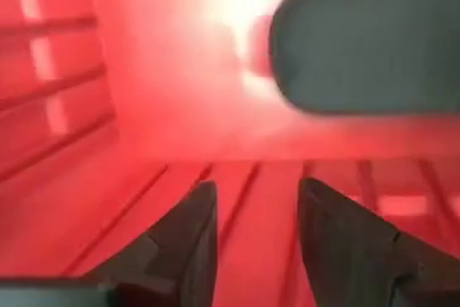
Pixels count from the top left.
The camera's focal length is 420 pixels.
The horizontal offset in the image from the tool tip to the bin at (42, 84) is 10 centimeters to the left.
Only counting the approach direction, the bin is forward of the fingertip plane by 11 centimeters.
